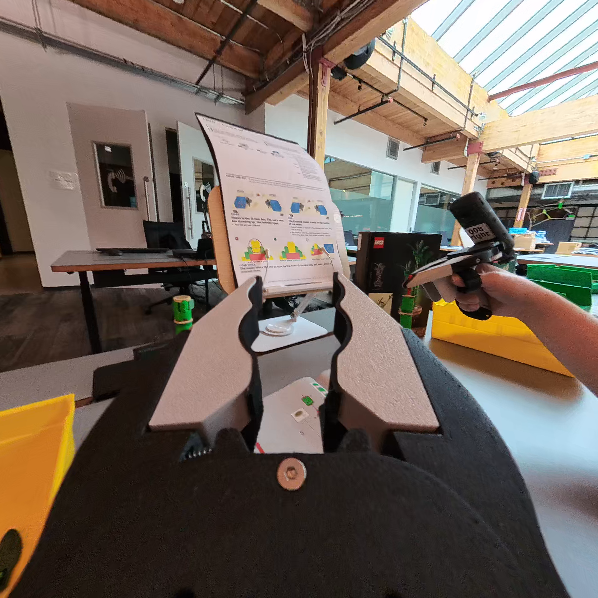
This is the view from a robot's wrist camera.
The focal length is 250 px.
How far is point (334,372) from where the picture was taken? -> It's 76 mm away.
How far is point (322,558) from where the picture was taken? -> It's 40 mm away.
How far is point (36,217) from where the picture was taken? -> It's 3211 mm away.
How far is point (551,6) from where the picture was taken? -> It's 3687 mm away.
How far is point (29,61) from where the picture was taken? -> It's 2859 mm away.
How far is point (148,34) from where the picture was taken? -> It's 3248 mm away.
